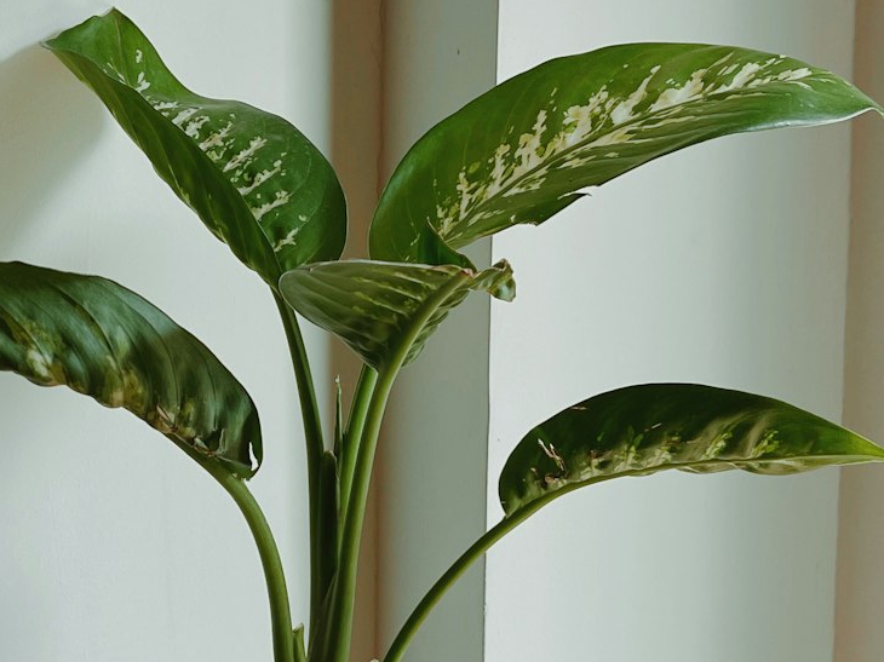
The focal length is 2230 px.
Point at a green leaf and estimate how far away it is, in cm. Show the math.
Position in the image: (587, 133)
Edge pixels: (380, 199), (833, 73)
Size in the image = √((833 - 380)² + (199 - 73)²) = 470 px
Physical size ≈ 16.3 cm
Distance = focal length × physical size / size in the image = 2230 × 16.3 / 470 = 77.3 cm
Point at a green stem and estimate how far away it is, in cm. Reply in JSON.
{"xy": [350, 529], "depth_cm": 83.6}
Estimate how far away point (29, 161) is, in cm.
93.0
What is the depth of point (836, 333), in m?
1.15
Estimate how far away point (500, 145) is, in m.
0.79
